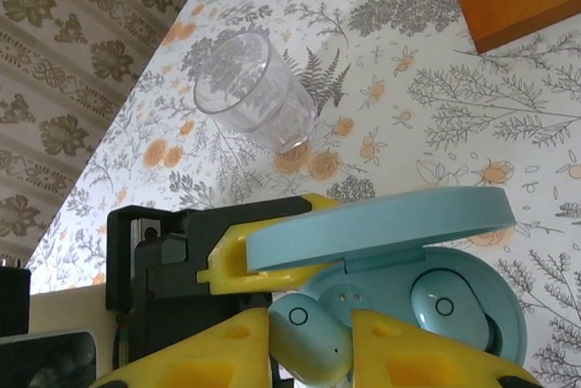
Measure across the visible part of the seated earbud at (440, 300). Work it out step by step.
Physical size ≈ 1.8 cm
Endpoints: (411, 290), (485, 317)
Size in the image = √((485 - 411)² + (317 - 290)²) = 79 px
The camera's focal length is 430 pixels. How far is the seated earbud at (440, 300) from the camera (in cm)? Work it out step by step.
Distance = focal length × physical size / size in the image = 430 × 1.8 / 79 = 9.8 cm
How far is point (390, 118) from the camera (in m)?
0.36
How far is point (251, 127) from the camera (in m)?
0.36
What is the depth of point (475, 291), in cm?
10.2
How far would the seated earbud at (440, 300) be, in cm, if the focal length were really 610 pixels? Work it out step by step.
Distance = focal length × physical size / size in the image = 610 × 1.8 / 79 = 13.9 cm
